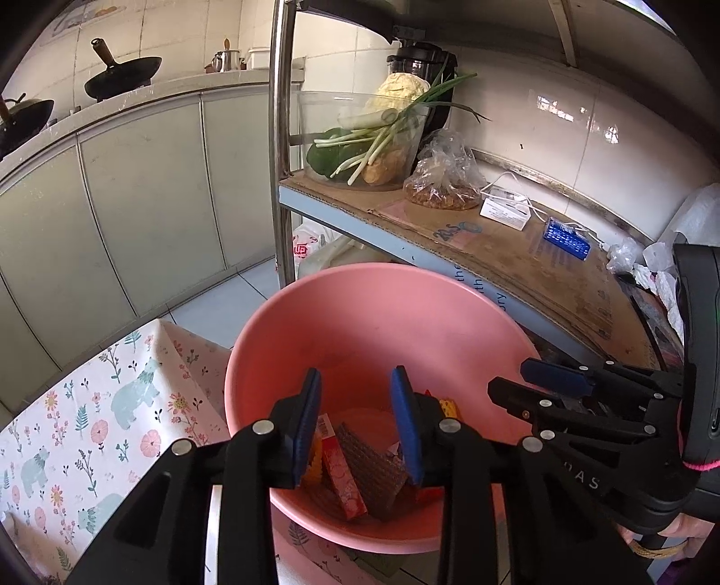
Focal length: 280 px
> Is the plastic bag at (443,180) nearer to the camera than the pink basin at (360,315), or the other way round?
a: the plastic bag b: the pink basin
b
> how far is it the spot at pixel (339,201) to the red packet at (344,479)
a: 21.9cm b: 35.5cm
b
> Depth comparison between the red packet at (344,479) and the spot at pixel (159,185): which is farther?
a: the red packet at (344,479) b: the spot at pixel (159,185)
b
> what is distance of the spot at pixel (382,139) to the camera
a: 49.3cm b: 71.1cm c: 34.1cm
c
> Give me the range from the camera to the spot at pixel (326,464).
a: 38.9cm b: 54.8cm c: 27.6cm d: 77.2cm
c
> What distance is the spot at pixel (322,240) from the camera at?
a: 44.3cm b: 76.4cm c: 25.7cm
b
